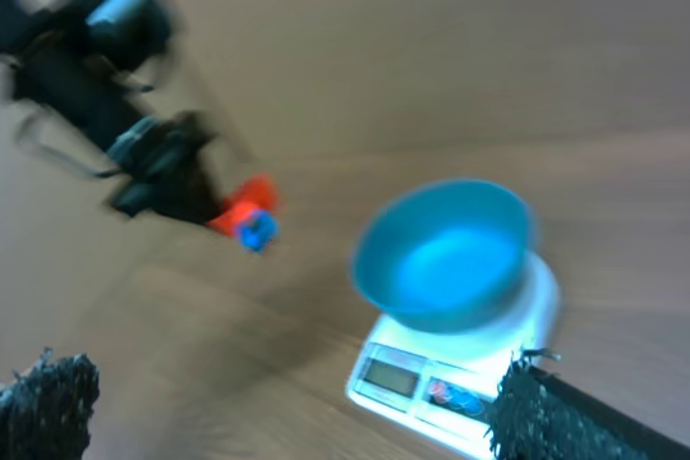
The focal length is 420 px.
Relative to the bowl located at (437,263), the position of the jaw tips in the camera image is lower.
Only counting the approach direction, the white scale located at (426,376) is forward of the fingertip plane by 22.1 cm.
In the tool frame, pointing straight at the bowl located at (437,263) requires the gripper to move down.
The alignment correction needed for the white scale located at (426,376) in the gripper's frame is 11.4 cm right and 21.3 cm down.
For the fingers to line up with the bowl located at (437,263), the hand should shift 14.5 cm right.
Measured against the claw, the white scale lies right.
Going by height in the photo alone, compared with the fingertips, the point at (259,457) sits lower.
